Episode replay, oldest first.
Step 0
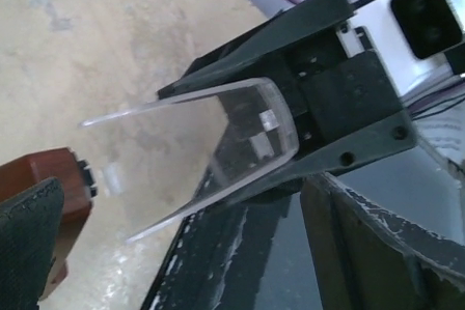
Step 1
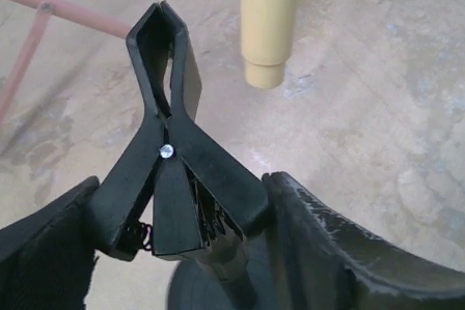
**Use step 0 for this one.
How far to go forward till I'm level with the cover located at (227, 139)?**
Something like 4.7 cm.

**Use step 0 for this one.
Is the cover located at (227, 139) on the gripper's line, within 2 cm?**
No.

